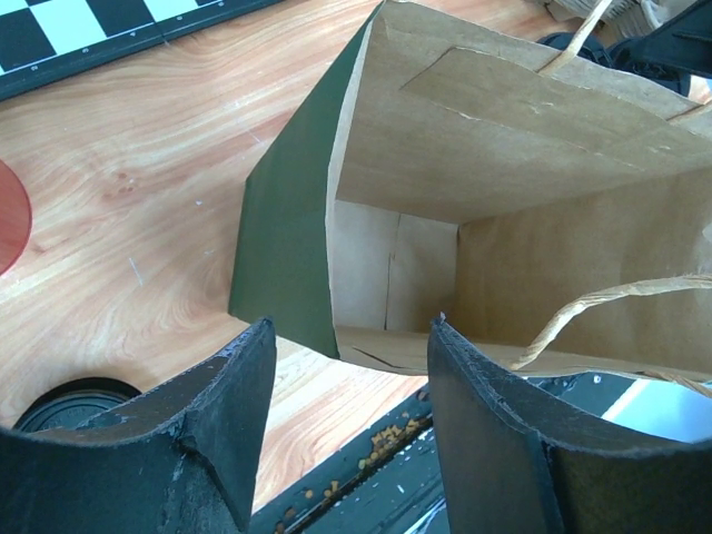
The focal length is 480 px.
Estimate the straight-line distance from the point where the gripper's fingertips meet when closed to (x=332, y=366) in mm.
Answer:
275

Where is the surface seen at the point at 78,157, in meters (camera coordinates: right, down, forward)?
(-0.205, -0.081, 0.353)

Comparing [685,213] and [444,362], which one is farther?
[685,213]

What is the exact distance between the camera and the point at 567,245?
326 millimetres

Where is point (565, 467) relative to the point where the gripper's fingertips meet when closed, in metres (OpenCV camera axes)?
(0.025, 0.004, -0.095)

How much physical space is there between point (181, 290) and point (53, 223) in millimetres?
101

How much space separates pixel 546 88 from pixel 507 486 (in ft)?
0.550

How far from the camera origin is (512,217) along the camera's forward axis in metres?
0.385

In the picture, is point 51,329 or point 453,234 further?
point 453,234

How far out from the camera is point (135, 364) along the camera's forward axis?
1.173 ft

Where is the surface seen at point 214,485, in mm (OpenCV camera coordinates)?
(-24, 37, 80)

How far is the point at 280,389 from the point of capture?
39.6 cm

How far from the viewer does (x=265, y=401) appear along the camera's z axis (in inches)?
5.00

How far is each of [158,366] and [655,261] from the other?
0.341m

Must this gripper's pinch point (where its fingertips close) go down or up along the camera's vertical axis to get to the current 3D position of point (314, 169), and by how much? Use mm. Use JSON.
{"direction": "up", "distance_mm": 53}

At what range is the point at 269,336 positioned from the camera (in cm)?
13.3

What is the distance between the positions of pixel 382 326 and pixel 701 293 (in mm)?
245

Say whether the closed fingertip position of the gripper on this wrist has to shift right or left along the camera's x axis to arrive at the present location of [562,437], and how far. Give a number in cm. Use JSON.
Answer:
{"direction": "right", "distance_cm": 2.9}

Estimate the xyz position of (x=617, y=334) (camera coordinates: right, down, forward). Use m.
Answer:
(0.156, 0.040, 0.284)

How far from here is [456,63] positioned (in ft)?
0.593

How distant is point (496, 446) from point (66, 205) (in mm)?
365

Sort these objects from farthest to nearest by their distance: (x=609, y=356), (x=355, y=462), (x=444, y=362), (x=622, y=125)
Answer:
(x=355, y=462) → (x=609, y=356) → (x=622, y=125) → (x=444, y=362)

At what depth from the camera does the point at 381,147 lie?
0.281 m

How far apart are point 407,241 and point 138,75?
262 millimetres

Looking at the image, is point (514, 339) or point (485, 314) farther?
point (485, 314)

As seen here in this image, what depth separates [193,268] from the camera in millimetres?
378

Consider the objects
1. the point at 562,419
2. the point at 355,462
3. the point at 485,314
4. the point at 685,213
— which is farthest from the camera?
the point at 355,462
